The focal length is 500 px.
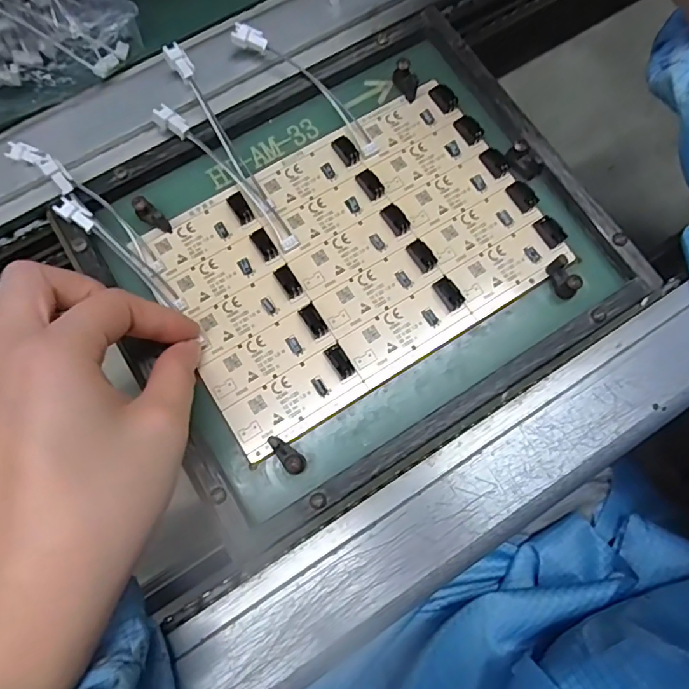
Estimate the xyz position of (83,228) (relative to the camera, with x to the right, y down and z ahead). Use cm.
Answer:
(-12.8, -5.7, 24.5)

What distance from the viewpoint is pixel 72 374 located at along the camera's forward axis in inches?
6.48

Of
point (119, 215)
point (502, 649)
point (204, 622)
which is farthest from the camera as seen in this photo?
point (502, 649)

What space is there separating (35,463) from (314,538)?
11.7cm

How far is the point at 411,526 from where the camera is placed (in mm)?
217

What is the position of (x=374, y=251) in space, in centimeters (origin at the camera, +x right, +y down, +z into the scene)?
(1.5, -4.8, 25.9)

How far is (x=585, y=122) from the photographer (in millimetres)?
396

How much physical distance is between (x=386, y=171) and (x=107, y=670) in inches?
9.82

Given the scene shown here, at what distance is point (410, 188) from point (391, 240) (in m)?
0.033

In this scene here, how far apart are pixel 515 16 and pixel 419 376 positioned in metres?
0.269

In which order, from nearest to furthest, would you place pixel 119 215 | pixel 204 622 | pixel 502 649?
1. pixel 204 622
2. pixel 119 215
3. pixel 502 649

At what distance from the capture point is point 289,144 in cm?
27.3

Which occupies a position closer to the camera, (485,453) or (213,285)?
(485,453)

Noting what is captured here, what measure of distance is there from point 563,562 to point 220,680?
0.294 metres

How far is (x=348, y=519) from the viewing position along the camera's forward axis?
223 mm

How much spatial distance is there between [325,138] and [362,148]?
0.84 inches

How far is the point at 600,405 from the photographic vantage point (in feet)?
0.761

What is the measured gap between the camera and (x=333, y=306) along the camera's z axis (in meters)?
0.251

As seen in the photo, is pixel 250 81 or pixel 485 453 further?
pixel 250 81

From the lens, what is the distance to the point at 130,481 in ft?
0.535

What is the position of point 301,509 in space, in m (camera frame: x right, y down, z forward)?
(-0.019, 0.072, 0.217)

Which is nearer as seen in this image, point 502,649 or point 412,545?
point 412,545

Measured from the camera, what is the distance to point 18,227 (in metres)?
0.260
